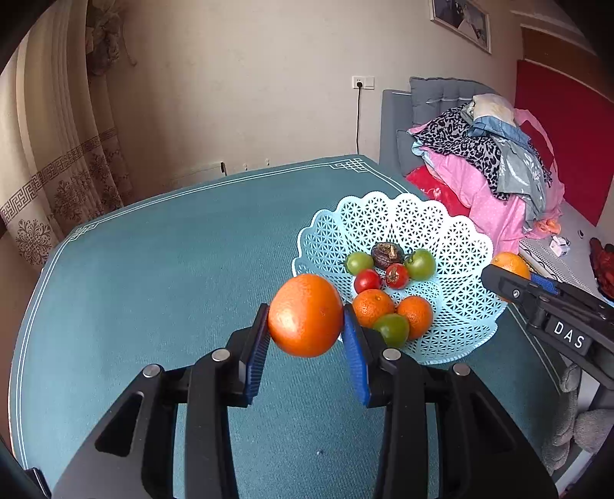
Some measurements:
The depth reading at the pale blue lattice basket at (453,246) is 24.2 cm.
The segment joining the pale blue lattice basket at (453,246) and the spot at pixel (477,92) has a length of 215.9 cm.
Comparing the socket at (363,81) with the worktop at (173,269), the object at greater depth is the socket.
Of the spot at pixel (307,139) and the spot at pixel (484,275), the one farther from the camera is the spot at pixel (307,139).
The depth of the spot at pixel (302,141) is 137.9 cm.
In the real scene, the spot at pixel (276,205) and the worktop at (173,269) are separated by 19.0 cm, point to point.
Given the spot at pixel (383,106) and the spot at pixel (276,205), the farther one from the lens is the spot at pixel (383,106).
